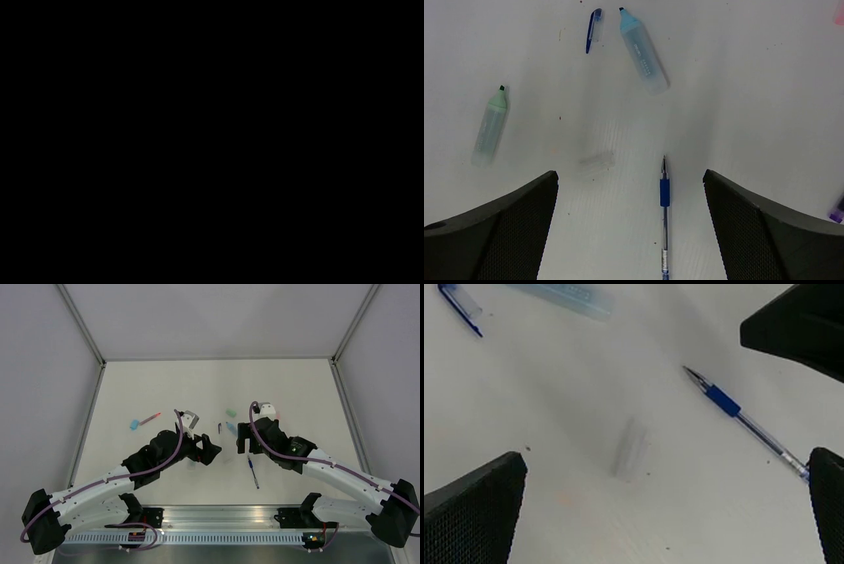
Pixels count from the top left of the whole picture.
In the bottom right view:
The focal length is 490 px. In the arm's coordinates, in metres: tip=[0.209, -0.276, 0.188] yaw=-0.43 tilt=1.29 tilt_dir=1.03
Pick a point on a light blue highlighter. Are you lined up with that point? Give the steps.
Light blue highlighter: pixel (544, 285)
Spot straight below the gripper: (563, 531)
Gap right in the picture ≈ -0.029 m
Gap up in the picture ≈ 0.166 m
Picture right, in the arm's axes = (cos(yaw), sin(yaw)) = (cos(-0.43), sin(-0.43)) = (0.909, -0.417)
Picture up, in the arm's axes = (-sin(yaw), cos(yaw)) = (0.417, 0.909)
Move = gap right × picture right + gap up × picture up = -0.029 × (0.909, -0.417) + 0.166 × (0.417, 0.909) = (0.043, 0.163) m
Goal = tip + move = (0.209, -0.276) + (0.043, 0.163) = (0.252, -0.113) m
Length of the move = √(0.043² + 0.163²) = 0.169 m
Lined up (within 0.02 m)? 0.169 ≥ 0.02, so no
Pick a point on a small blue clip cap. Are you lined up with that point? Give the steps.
Small blue clip cap: pixel (460, 302)
Spot straight below the gripper: (563, 531)
Gap right in the picture ≈ -0.082 m
Gap up in the picture ≈ 0.145 m
Picture right, in the arm's axes = (cos(yaw), sin(yaw)) = (cos(-0.43), sin(-0.43)) = (0.909, -0.417)
Picture up, in the arm's axes = (-sin(yaw), cos(yaw)) = (0.417, 0.909)
Move = gap right × picture right + gap up × picture up = -0.082 × (0.909, -0.417) + 0.145 × (0.417, 0.909) = (-0.014, 0.166) m
Goal = tip + move = (0.209, -0.276) + (-0.014, 0.166) = (0.195, -0.110) m
Length of the move = √((-0.014)² + 0.166²) = 0.167 m
Lined up (within 0.02 m)? 0.167 ≥ 0.02, so no
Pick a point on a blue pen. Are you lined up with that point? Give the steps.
Blue pen: pixel (742, 419)
Spot straight below the gripper: (563, 531)
Gap right in the picture ≈ 0.131 m
Gap up in the picture ≈ 0.090 m
Picture right, in the arm's axes = (cos(yaw), sin(yaw)) = (cos(-0.43), sin(-0.43)) = (0.909, -0.417)
Picture up, in the arm's axes = (-sin(yaw), cos(yaw)) = (0.417, 0.909)
Move = gap right × picture right + gap up × picture up = 0.131 × (0.909, -0.417) + 0.090 × (0.417, 0.909) = (0.157, 0.027) m
Goal = tip + move = (0.209, -0.276) + (0.157, 0.027) = (0.366, -0.249) m
Length of the move = √(0.157² + 0.027²) = 0.159 m
Lined up (within 0.02 m)? 0.159 ≥ 0.02, so no
